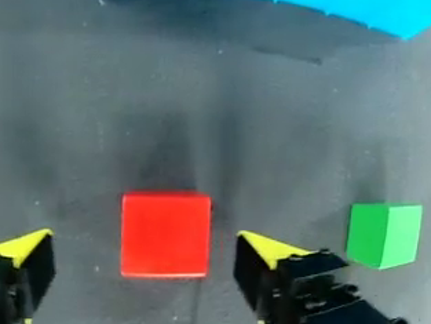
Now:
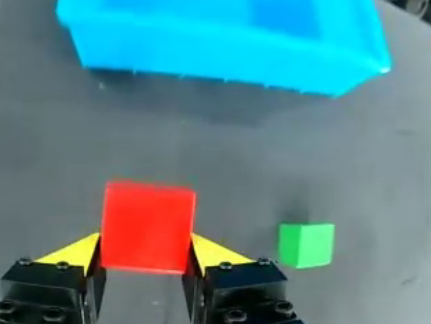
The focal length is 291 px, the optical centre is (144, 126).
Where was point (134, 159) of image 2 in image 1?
[147, 101]
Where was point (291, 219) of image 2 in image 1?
[365, 199]
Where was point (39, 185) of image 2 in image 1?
[11, 140]
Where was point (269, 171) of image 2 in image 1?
[337, 128]
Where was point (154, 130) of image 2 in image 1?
[178, 61]
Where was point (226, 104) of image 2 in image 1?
[278, 31]
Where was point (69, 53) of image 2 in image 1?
out of view
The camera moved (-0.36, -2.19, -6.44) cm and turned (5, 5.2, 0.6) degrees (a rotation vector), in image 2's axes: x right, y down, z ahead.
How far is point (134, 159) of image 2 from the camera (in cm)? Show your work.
Match in image 1: (147, 101)
Lens distortion: small
Corrected for the turn = (147, 101) rotated by (-5, -5.2, -0.6) degrees = (120, 127)
Shift in y = 127 − 159 = -32 px
Pixels from centre = 127 − 126 = 1 px
Depth = (focal length × move down − pixels from centre × move ahead) ÷ shift = (291 × (-2.19) − 1 × (-6.44)) ÷ (-32) = (-637.29 − (-6.44)) ÷ (-32) = -630.85 ÷ (-32) = 19.7 cm
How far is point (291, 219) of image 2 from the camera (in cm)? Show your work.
Match in image 1: (365, 199)
Lens distortion: too large to triangulate
Estimated depth ≈ 19.2 cm
